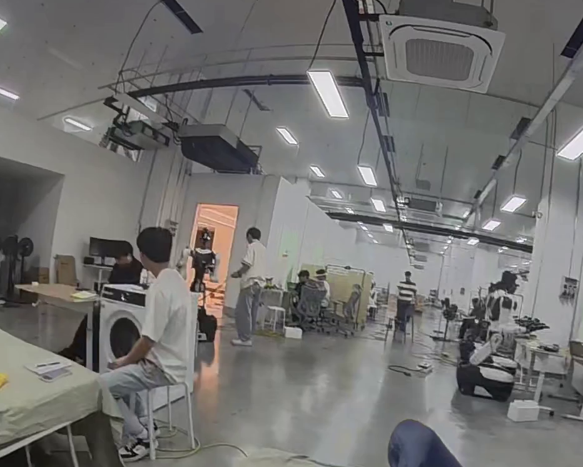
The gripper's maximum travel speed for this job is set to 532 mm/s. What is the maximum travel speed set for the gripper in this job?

532 mm/s.

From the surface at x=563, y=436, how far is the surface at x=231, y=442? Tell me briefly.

It's about 2.9 m.

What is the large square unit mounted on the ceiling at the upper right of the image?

A ceiling air conditioning unit.

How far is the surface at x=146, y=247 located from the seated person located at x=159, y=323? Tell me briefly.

roughly 0.4 m

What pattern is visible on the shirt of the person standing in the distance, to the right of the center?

The shirt has horizontal dark and light stripes.

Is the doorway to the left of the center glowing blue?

No, it is glowing orange.

